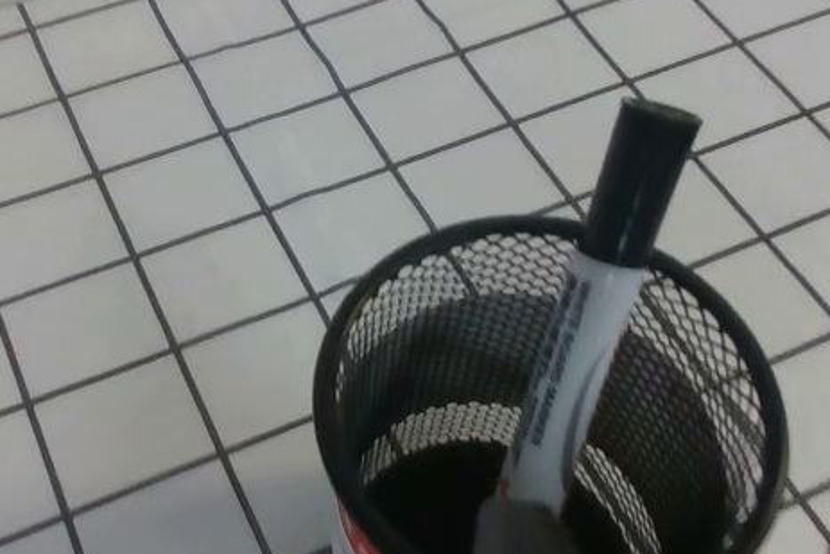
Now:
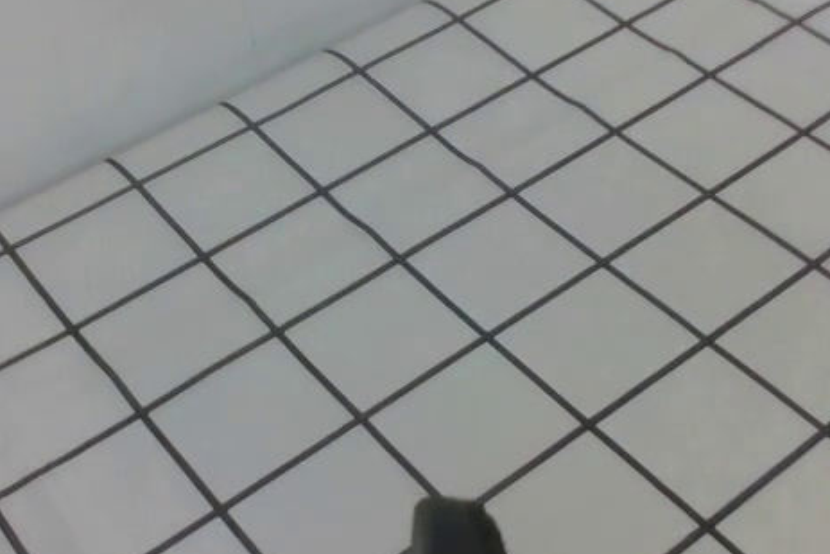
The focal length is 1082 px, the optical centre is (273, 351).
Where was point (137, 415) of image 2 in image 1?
[340, 93]
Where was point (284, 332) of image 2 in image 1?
[465, 53]
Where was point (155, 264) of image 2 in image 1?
out of view
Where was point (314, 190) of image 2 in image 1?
out of view
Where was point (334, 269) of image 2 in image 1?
[514, 14]
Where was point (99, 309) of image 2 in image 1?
[322, 15]
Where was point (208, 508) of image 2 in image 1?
[382, 164]
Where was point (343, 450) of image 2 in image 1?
[492, 143]
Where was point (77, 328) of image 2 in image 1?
[304, 26]
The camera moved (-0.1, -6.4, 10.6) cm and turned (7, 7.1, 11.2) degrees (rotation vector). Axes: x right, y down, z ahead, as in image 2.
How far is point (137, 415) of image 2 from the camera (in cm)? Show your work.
In image 1: (340, 93)
Lens distortion: small
Without the rotation = (340, 93) rotated by (-7, -7.1, -11.2) degrees = (169, 233)
Parallax in y = 233 - 415 = -182 px
Pixels from centre = 233 - 351 = -118 px
Depth = (focal length × move down - pixels from centre × move ahead) / parallax = (1082 × (-6.4) - (-118) × 10.6) / (-182) = (-6924.8 - (-1250.8)) / (-182) = -5674 / (-182) = 31.2 cm
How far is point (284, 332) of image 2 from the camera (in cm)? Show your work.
In image 1: (465, 53)
Lens distortion: small
Without the rotation = (465, 53) rotated by (-7, -7.1, -11.2) degrees = (280, 176)
Parallax in y = 176 - 332 = -156 px
Pixels from centre = 176 - 351 = -175 px
Depth = (focal length × move down - pixels from centre × move ahead) / parallax = (1082 × (-6.4) - (-175) × 10.6) / (-156) = (-6924.8 - (-1855)) / (-156) = -5069.8 / (-156) = 32.5 cm
